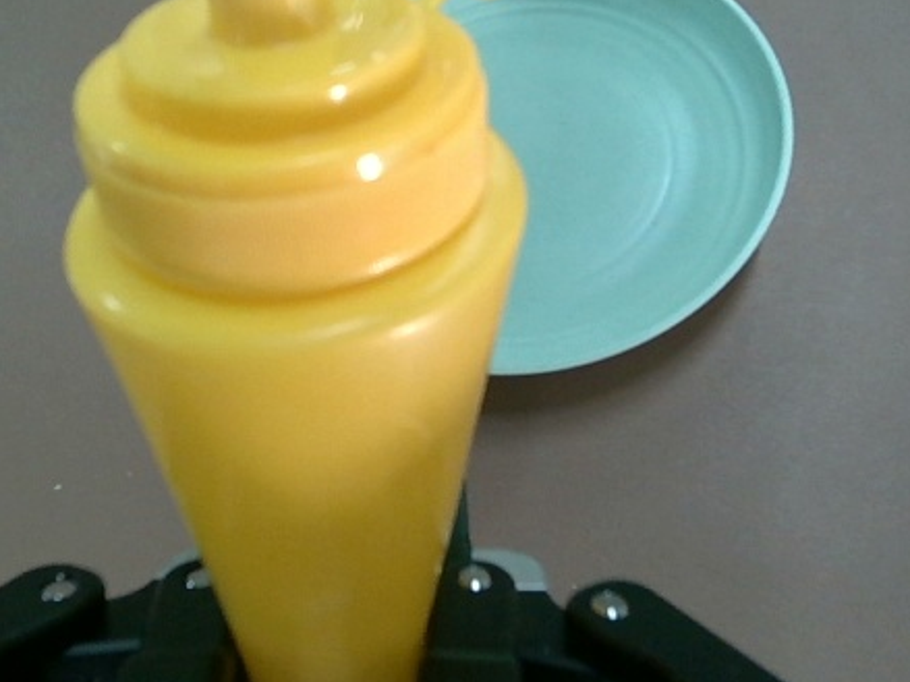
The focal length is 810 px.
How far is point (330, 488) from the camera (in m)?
0.084
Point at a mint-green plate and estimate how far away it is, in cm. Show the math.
Position in the image: (641, 100)
Endpoints: (518, 158), (789, 122)
Span in the image = sqrt((789 - 518)^2 + (158 - 122)^2) = 273 px
Physical span ≈ 10.1 cm
Depth = focal length * physical span / span in the image = 810 * 10.1 / 273 = 30.0 cm
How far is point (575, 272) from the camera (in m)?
0.291
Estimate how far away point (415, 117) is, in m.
0.070
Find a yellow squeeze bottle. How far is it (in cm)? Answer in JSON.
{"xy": [295, 229], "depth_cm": 6.7}
